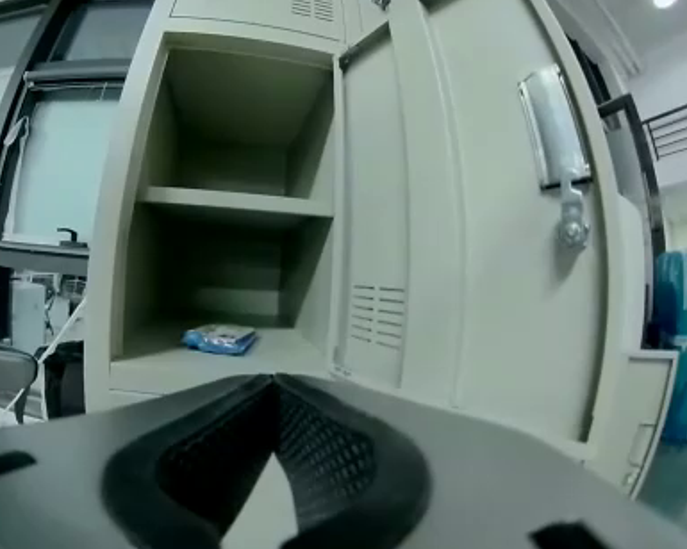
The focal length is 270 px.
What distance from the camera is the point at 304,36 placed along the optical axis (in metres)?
0.292

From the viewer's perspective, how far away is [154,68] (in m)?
0.217

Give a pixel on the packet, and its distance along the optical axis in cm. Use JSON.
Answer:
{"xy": [222, 341], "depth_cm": 31.5}

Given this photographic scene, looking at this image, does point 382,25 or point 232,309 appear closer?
point 382,25

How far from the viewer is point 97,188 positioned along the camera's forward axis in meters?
0.722

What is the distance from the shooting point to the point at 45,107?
0.567 m

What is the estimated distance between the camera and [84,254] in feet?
2.210

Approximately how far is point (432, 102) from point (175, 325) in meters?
0.503

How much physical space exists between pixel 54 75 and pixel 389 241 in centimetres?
145.4

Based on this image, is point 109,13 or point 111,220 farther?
point 109,13

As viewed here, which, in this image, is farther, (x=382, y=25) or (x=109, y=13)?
(x=109, y=13)

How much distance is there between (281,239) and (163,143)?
37.3cm

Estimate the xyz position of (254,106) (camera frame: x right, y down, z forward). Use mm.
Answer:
(-164, -336, 450)

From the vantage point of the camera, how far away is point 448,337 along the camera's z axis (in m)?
0.220

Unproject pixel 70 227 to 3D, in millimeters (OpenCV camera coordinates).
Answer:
(-1030, -158, 685)

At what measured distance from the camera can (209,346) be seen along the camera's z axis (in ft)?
1.017

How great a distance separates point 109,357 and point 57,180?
1.077 meters

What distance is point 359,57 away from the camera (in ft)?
0.973
